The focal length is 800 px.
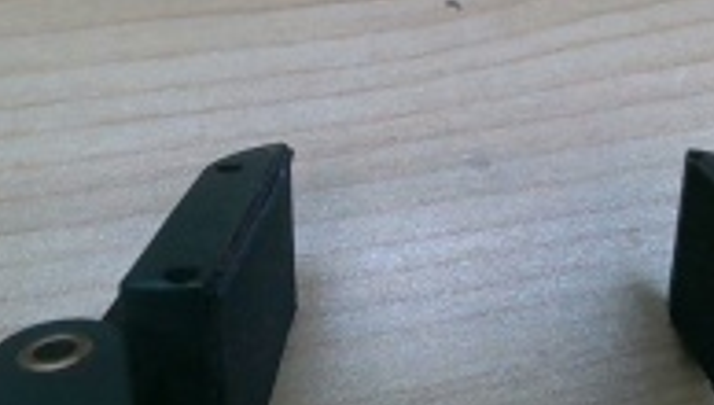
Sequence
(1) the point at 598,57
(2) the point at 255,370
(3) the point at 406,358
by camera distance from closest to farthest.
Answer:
(2) the point at 255,370, (3) the point at 406,358, (1) the point at 598,57

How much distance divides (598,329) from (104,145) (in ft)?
0.252

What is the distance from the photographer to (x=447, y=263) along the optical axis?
112 mm

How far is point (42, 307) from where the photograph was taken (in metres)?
0.112

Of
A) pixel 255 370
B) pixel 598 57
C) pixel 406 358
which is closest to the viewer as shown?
pixel 255 370

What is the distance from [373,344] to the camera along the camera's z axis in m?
0.107

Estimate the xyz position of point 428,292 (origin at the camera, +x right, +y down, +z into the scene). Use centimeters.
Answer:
(1.0, 1.2, 11.0)

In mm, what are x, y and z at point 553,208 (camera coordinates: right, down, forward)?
(29, 1, 115)

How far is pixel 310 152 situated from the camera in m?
0.121

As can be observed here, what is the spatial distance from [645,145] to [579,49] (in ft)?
0.066

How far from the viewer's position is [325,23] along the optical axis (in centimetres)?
13.3

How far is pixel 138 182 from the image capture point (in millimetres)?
120

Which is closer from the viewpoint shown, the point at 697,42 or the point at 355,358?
the point at 355,358

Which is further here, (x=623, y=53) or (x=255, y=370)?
(x=623, y=53)

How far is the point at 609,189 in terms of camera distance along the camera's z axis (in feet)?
0.379

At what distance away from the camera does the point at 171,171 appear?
0.396 ft

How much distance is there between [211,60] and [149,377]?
7.1 cm

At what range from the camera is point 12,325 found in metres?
0.111

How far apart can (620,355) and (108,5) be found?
9.9cm

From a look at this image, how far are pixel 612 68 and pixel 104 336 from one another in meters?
0.091

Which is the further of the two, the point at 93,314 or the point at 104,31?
the point at 104,31

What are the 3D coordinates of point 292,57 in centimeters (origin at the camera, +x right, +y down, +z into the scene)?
(-1.0, -2.4, 13.0)

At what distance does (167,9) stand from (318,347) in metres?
0.065
